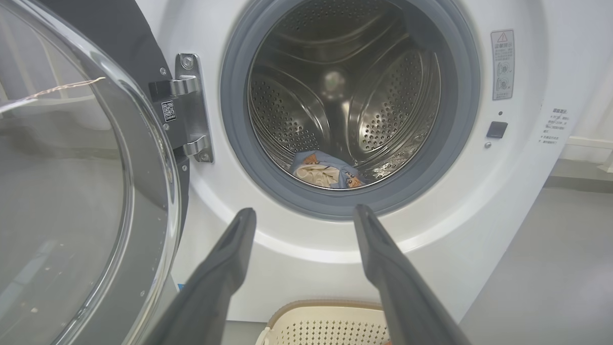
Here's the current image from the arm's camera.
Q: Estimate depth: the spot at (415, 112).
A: 67.2 cm
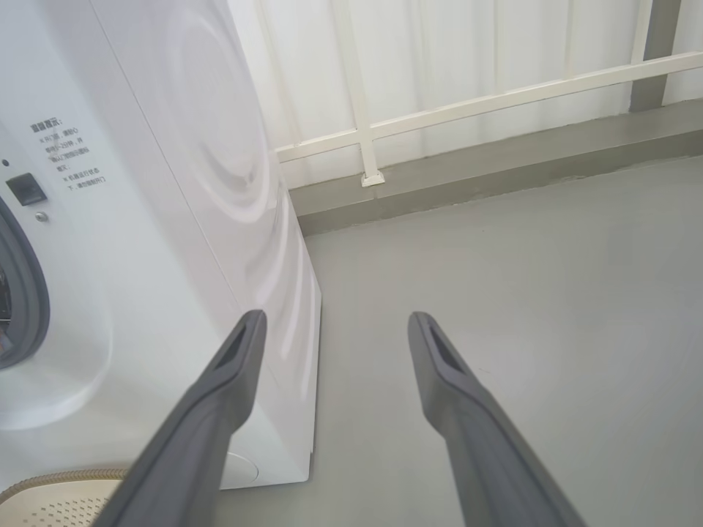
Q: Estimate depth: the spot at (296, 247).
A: 69.5 cm
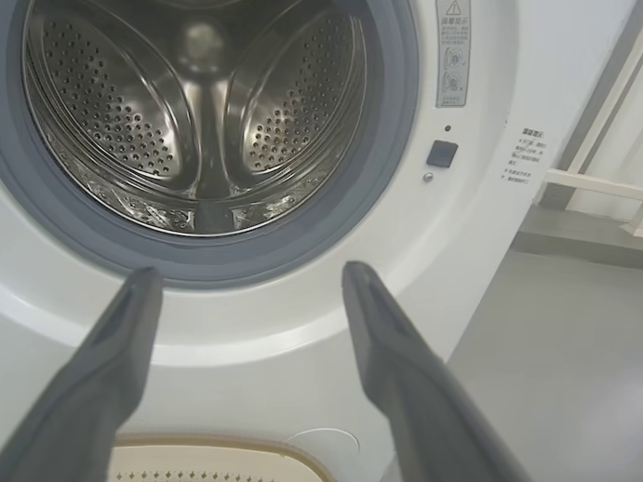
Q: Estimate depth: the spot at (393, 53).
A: 34.7 cm
